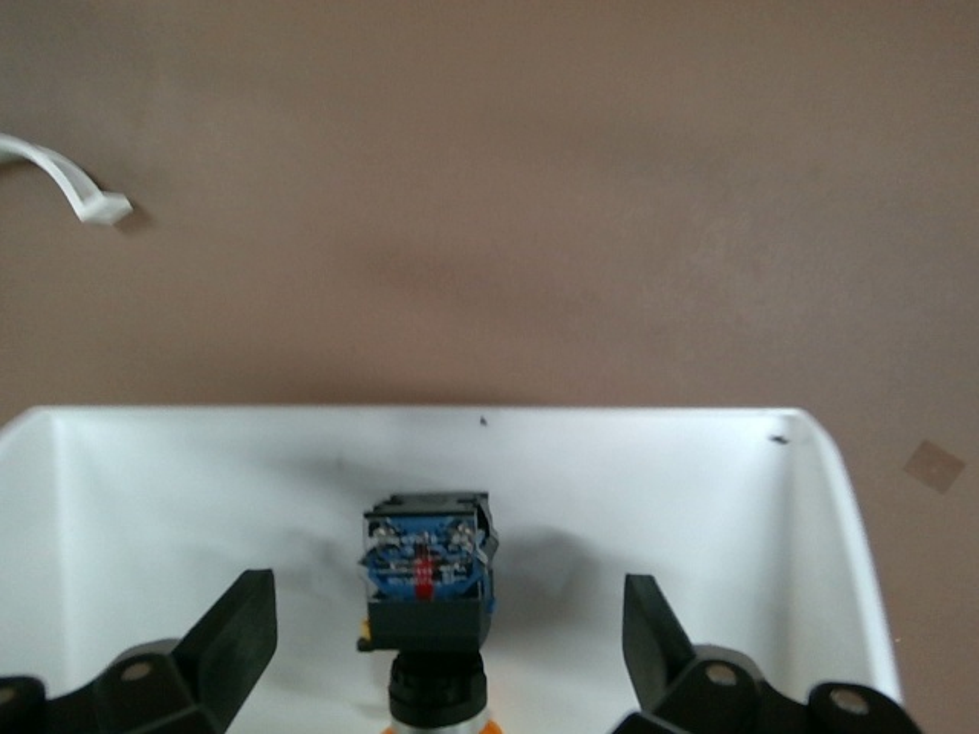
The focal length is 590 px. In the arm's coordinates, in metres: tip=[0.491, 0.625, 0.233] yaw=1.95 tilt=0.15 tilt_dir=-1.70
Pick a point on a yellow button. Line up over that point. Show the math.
Yellow button: pixel (430, 558)
Spot straight below the gripper: (465, 560)
Error right in the picture ≈ -0.011 m
Error up in the picture ≈ 0.000 m
Picture right, in the arm's axes = (cos(yaw), sin(yaw)) = (cos(1.95), sin(1.95)) = (-0.370, 0.929)
Picture up, in the arm's axes = (-sin(yaw), cos(yaw)) = (-0.929, -0.370)
Move = error right · picture right + error up · picture up = -0.011 · (-0.370, 0.929) + 0.000 · (-0.929, -0.370) = (0.004, -0.010) m
Target = tip + move = (0.491, 0.625) + (0.004, -0.010) = (0.495, 0.615) m
Length of the move = √(0.004² + (-0.010)²) = 0.011 m
Already lined up (within 0.02 m)? 0.011 < 0.02, so yes
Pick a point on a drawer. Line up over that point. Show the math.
Drawer: pixel (185, 490)
Spot straight below the gripper: (465, 560)
Error right in the picture ≈ -0.118 m
Error up in the picture ≈ 0.010 m
Picture right, in the arm's axes = (cos(yaw), sin(yaw)) = (cos(1.95), sin(1.95)) = (-0.370, 0.929)
Picture up, in the arm's axes = (-sin(yaw), cos(yaw)) = (-0.929, -0.370)
Move = error right · picture right + error up · picture up = -0.118 · (-0.370, 0.929) + 0.010 · (-0.929, -0.370) = (0.034, -0.113) m
Target = tip + move = (0.491, 0.625) + (0.034, -0.113) = (0.525, 0.512) m
Length of the move = √(0.034² + (-0.113)²) = 0.118 m
Already lined up (within 0.02 m)? 0.118 ≥ 0.02, so no
